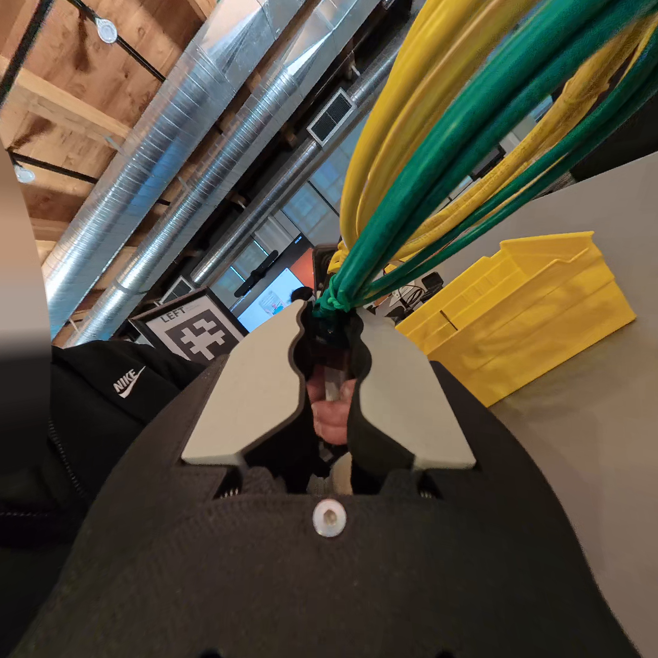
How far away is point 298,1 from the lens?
7.208 feet

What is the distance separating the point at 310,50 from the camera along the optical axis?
263.8cm

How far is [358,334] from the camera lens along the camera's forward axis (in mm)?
107

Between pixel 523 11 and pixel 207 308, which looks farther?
pixel 207 308

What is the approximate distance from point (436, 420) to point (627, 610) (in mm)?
187

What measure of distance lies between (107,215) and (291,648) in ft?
11.42

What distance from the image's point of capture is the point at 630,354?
0.25 meters

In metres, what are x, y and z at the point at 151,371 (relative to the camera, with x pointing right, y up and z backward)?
(-0.250, -0.060, -0.389)

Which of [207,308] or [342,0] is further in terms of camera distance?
[342,0]

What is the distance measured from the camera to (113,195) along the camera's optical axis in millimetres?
2492

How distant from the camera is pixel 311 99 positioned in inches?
145.18

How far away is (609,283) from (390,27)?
17.859 ft

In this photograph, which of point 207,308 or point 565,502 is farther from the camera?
point 207,308

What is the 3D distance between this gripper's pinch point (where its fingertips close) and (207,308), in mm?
799

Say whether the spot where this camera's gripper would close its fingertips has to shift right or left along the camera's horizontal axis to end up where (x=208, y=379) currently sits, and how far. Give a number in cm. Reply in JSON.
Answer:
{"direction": "left", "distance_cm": 3.7}

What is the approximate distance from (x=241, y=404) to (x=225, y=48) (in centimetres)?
305.2

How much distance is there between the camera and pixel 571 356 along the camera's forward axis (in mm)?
294

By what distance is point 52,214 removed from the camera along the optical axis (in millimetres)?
2877

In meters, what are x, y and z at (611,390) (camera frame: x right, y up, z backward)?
(0.243, -0.053, -0.237)

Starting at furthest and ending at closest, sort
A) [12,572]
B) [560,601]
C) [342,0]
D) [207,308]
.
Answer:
[342,0] → [207,308] → [12,572] → [560,601]

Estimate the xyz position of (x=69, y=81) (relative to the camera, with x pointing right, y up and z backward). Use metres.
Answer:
(-1.982, 1.890, -2.107)

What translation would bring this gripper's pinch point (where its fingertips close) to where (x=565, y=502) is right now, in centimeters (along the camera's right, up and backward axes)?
(16.9, -13.4, -5.4)

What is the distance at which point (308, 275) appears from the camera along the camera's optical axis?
377.0cm

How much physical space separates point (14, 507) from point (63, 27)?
3123 millimetres

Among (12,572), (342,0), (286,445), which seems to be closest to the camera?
(286,445)

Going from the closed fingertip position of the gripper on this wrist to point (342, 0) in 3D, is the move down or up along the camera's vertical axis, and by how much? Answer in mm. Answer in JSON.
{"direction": "up", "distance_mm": 3025}

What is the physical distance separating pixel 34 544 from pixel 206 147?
4137mm
